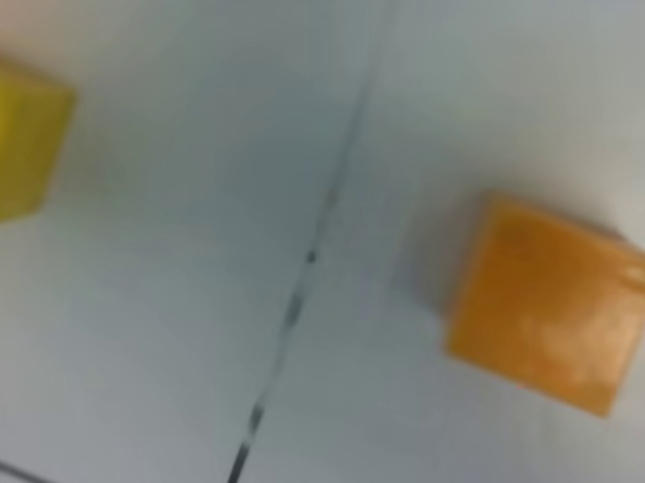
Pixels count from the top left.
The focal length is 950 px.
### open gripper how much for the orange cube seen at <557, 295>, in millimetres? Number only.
44

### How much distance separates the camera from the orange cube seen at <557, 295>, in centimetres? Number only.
23.7

